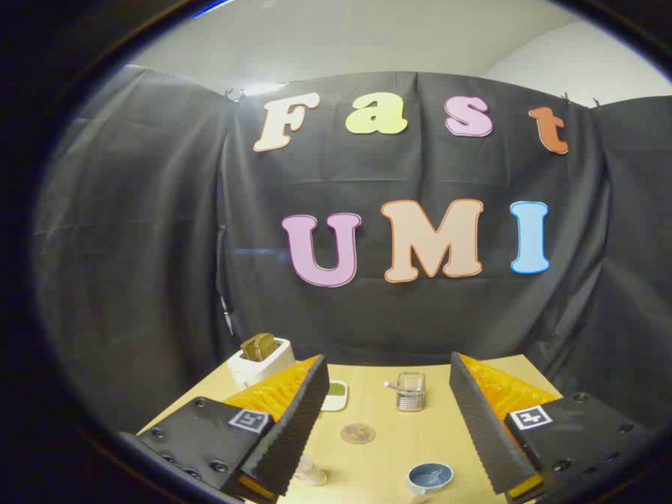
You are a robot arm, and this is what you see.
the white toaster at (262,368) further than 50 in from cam No
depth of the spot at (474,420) Approx. 2.7 in
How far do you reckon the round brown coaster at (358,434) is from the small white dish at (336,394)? Approx. 6.8 in
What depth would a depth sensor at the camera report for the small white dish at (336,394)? Approx. 23.3 in
